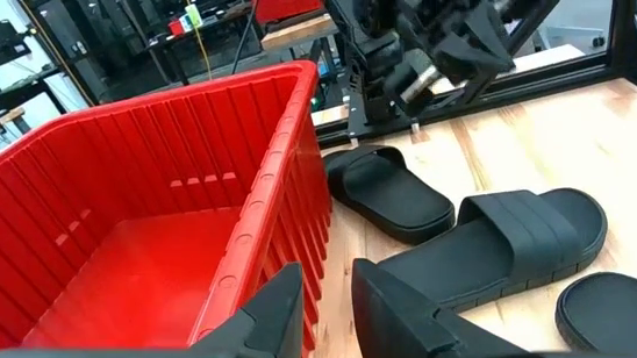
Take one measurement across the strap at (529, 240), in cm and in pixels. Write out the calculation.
Actual size ≈ 9.4 cm
Edge pixels: (486, 194), (556, 268)
Size in pixels = sqrt((556 - 486)^2 + (268 - 194)^2) = 102 px
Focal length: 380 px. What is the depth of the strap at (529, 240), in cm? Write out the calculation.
Distance = focal length * actual size / size in pixels = 380 * 9.4 / 102 = 35.0 cm
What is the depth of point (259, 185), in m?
0.283
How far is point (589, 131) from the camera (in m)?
0.519
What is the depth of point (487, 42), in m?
0.389
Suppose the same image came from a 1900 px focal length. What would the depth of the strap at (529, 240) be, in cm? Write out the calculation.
Distance = focal length * actual size / size in pixels = 1900 * 9.4 / 102 = 175.1 cm
